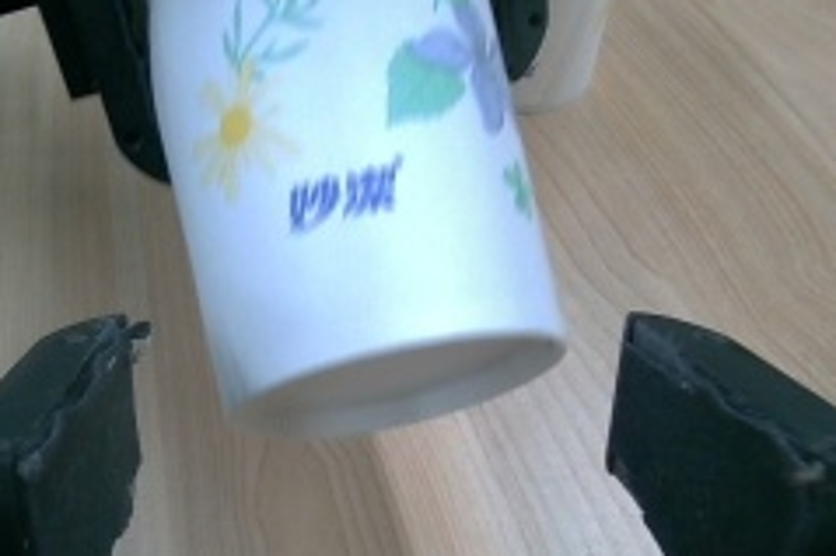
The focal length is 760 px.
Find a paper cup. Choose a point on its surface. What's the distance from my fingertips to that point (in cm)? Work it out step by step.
Where the fingertips would meet: pixel (373, 369), depth ≈ 11.2 cm
Paper cup: pixel (334, 92), depth ≈ 10.3 cm
Forward = object depth − fingertip depth = 10.3 − 11.2 = -0.9 cm
Right of the fingertips ≈ -0.6 cm
Down from the fingertips ≈ -3.8 cm
Straight-line distance = √(forward² + right² + down²) = √((-0.9)² + (-0.6)² + (-3.8)²) = 4.0 cm
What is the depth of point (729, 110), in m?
0.284
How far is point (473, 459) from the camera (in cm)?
21.4
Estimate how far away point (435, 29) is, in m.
0.106
